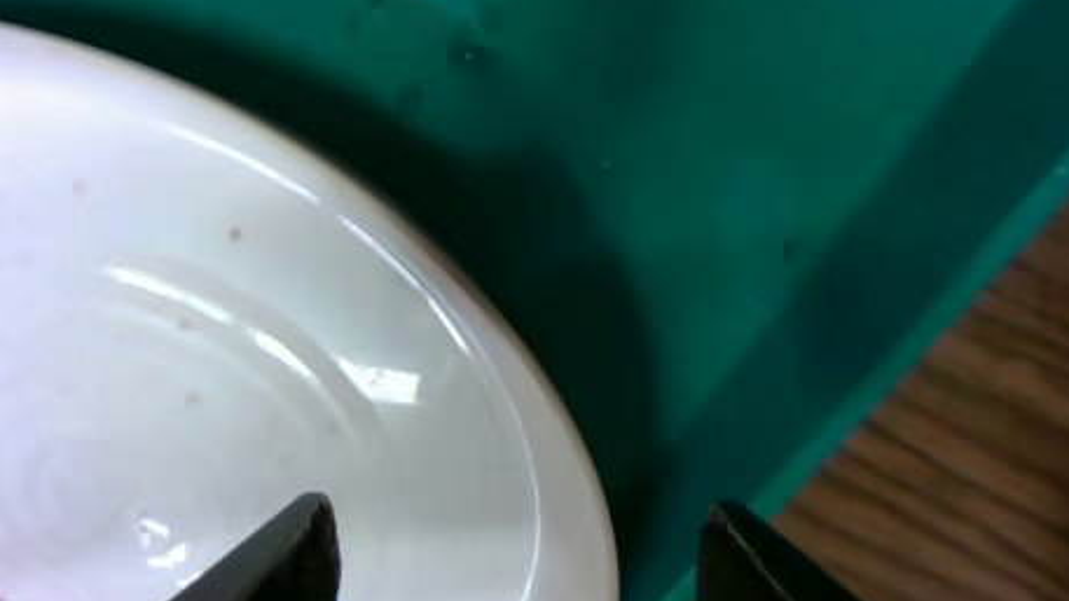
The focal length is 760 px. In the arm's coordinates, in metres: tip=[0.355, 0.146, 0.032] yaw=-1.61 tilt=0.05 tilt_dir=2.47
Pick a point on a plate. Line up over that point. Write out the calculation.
Plate: at (80, 380)
Where the gripper would land: (519, 417)
Error right in the picture ≈ -0.073 m
Error up in the picture ≈ -0.001 m
Picture right, in the arm's axes = (cos(yaw), sin(yaw)) = (cos(-1.61), sin(-1.61)) = (-0.039, -0.999)
Picture up, in the arm's axes = (-sin(yaw), cos(yaw)) = (0.999, -0.039)
Move = error right × picture right + error up × picture up = -0.073 × (-0.039, -0.999) + (-0.001) × (0.999, -0.039) = (0.002, 0.073) m
Target = tip + move = (0.355, 0.146) + (0.002, 0.073) = (0.357, 0.219) m
Length of the move = √(0.002² + 0.073²) = 0.073 m
Lined up before moving (within 0.02 m)? 0.073 ≥ 0.02, so no
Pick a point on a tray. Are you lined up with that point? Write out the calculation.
Tray: at (780, 120)
Where the gripper would land: (519, 417)
Error right in the picture ≈ 0.036 m
Error up in the picture ≈ 0.043 m
Picture right, in the arm's axes = (cos(yaw), sin(yaw)) = (cos(-1.61), sin(-1.61)) = (-0.039, -0.999)
Picture up, in the arm's axes = (-sin(yaw), cos(yaw)) = (0.999, -0.039)
Move = error right × picture right + error up × picture up = 0.036 × (-0.039, -0.999) + 0.043 × (0.999, -0.039) = (0.042, -0.038) m
Target = tip + move = (0.355, 0.146) + (0.042, -0.038) = (0.397, 0.108) m
Length of the move = √(0.042² + (-0.038)²) = 0.057 m
Lined up (within 0.02 m)? 0.057 ≥ 0.02, so no
